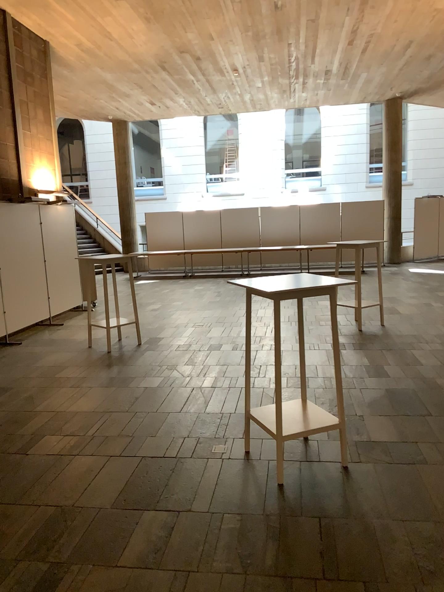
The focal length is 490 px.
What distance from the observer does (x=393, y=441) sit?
3.37 meters

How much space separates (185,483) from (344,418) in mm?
1412

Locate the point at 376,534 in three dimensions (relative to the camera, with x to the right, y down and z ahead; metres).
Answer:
(0.77, 1.21, 2.43)

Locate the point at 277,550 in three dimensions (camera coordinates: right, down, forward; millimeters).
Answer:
(268, 1239, 2340)

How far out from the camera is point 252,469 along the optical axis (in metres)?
3.12

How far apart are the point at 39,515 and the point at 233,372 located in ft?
8.43

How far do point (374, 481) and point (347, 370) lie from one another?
2084mm

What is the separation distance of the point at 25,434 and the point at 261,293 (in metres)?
2.17

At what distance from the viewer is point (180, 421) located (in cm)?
390

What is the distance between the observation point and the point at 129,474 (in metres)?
3.11

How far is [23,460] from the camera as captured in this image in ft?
10.9

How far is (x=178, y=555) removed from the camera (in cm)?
234

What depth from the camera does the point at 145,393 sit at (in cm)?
454

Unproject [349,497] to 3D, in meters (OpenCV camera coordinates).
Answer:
(0.72, 1.16, 2.75)

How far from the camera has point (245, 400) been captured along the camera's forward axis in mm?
3258

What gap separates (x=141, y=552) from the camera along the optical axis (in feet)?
7.78
